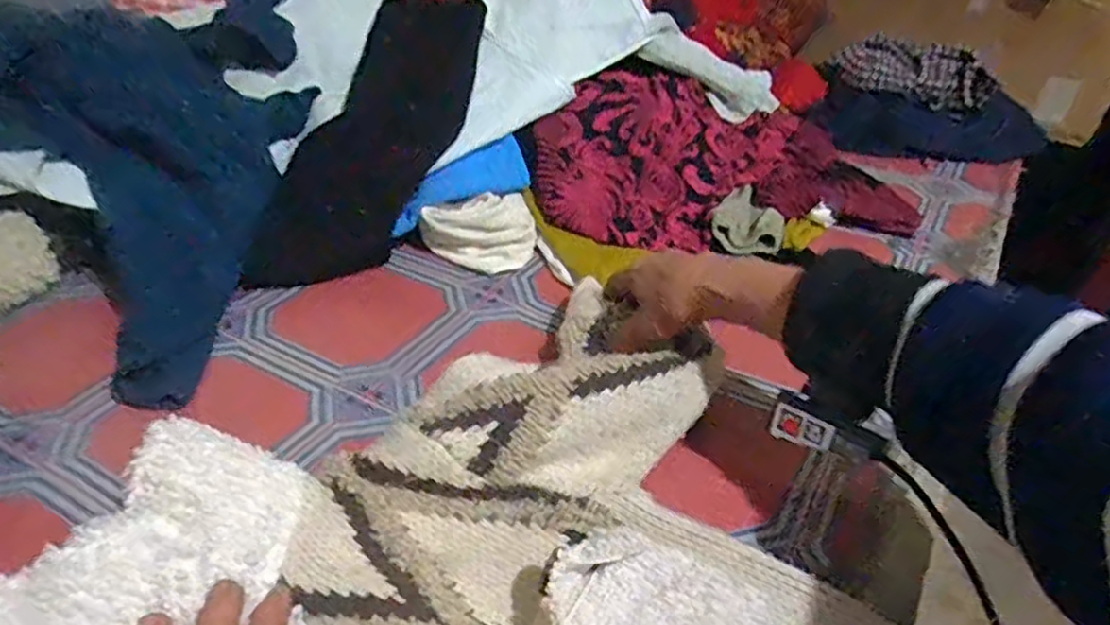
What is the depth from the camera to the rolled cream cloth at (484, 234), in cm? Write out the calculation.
Opposite edges: (419, 233), (537, 233)
Actual size parallel to the image plane ~ 11.5 cm
Apparent size = 537 - 419 = 118 px
Focal length ~ 680 px
Distance = focal length * actual size / apparent size = 680 * 11.5 / 118 = 66.3 cm
